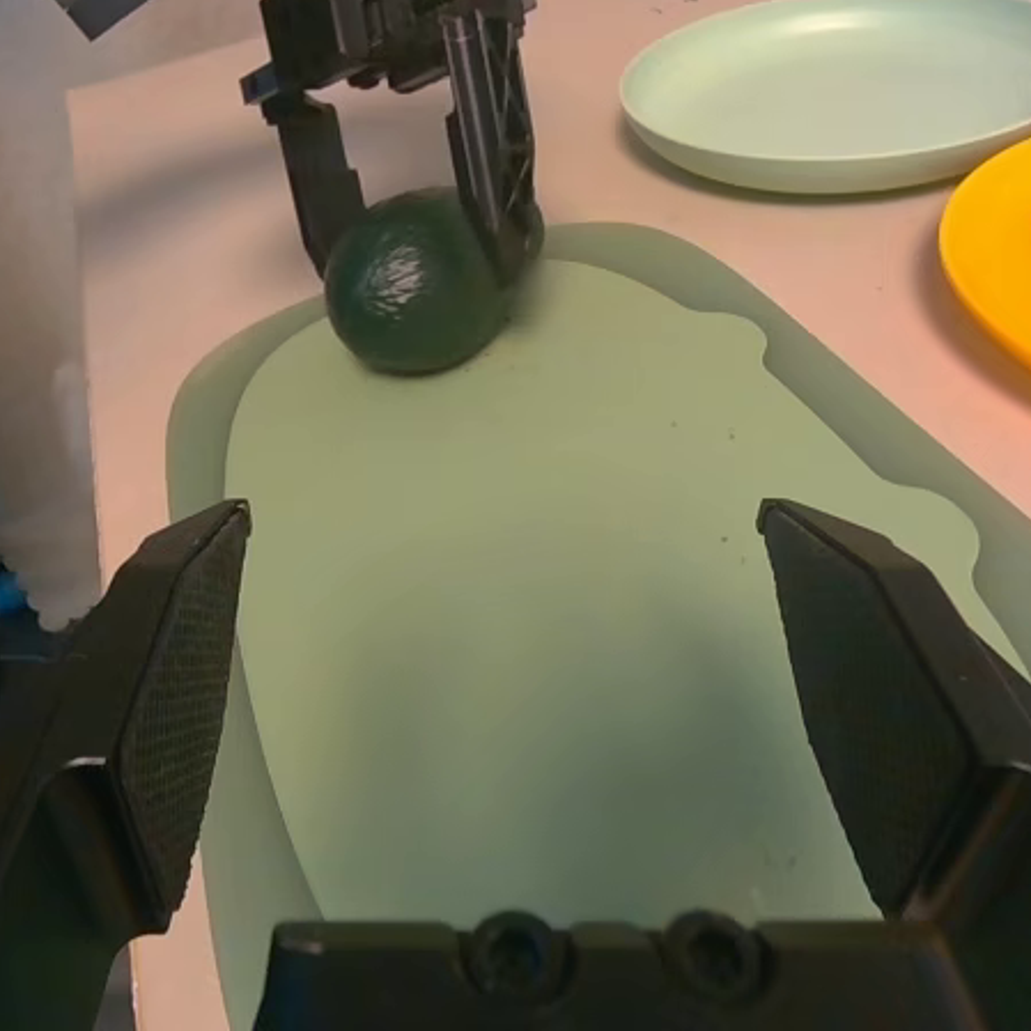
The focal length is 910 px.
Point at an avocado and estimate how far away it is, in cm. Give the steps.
Pixel: (419, 301)
Edge pixels: (369, 211), (452, 367)
Span in the image = sqrt((452 - 369)^2 + (367 - 211)^2) = 177 px
Real span: about 6.1 cm
Depth = focal length * real span / span in the image = 910 * 6.1 / 177 = 31.4 cm
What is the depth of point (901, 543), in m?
0.237
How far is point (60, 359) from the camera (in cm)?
108.3
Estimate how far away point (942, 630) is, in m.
0.092
